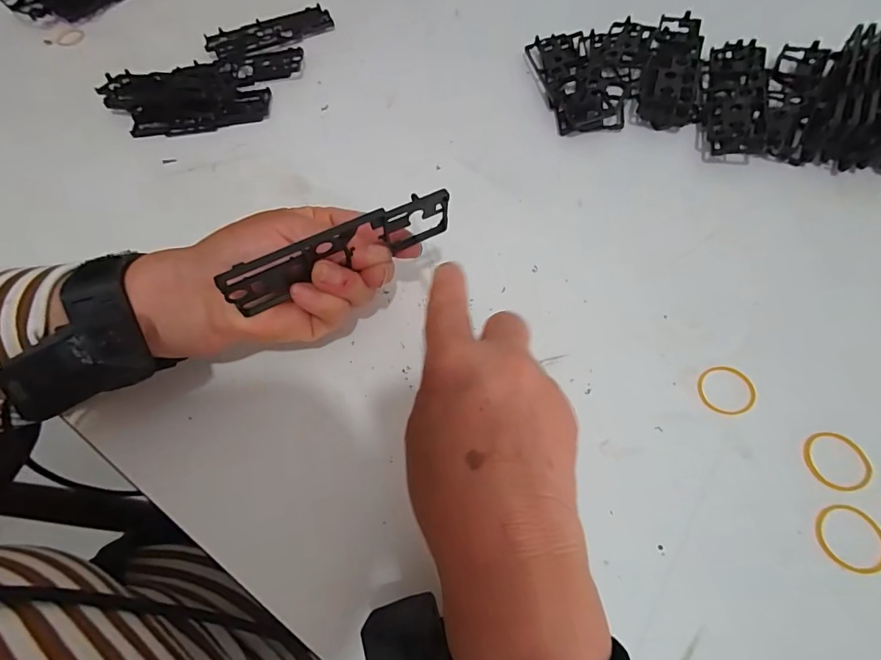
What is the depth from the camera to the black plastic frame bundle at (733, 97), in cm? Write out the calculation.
Edge pixels: (737, 40), (737, 154)
Physical span across the line of sight ≈ 9.2 cm
Span in the image = 154 - 40 = 114 px
Focal length ≈ 440 px
Distance from the camera = focal length * physical span / span in the image = 440 * 9.2 / 114 = 35.5 cm
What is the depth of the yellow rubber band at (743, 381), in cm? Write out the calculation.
Edge pixels: (696, 390), (756, 390)
Physical span across the line of sight ≈ 3.4 cm
Span in the image = 756 - 696 = 60 px
Distance from the camera = focal length * physical span / span in the image = 440 * 3.4 / 60 = 24.9 cm
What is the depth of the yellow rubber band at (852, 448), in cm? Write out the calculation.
Edge pixels: (803, 461), (870, 461)
Physical span across the line of sight ≈ 3.5 cm
Span in the image = 870 - 803 = 67 px
Distance from the camera = focal length * physical span / span in the image = 440 * 3.5 / 67 = 23.0 cm
